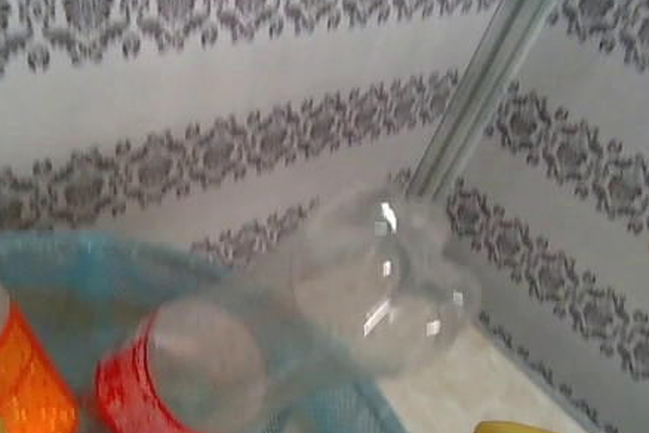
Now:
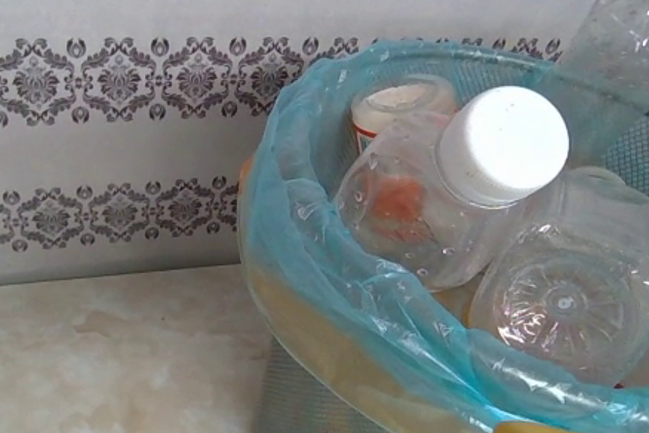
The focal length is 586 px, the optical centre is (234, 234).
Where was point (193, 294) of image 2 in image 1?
out of view
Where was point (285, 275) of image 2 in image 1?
out of view
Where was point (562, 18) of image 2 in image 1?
[191, 104]
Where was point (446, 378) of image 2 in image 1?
out of view
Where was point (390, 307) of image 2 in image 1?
out of view
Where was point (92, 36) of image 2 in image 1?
out of view
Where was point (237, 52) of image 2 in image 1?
out of view
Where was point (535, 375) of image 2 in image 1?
out of view
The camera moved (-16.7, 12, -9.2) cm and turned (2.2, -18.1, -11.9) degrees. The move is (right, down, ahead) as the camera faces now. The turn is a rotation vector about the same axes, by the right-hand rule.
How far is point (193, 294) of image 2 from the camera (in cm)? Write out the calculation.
Same point in image 1: out of view, so can't triangulate
Depth ≈ 56.3 cm
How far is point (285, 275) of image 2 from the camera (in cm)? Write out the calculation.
Same point in image 1: out of view, so can't triangulate
Depth ≈ 22.2 cm
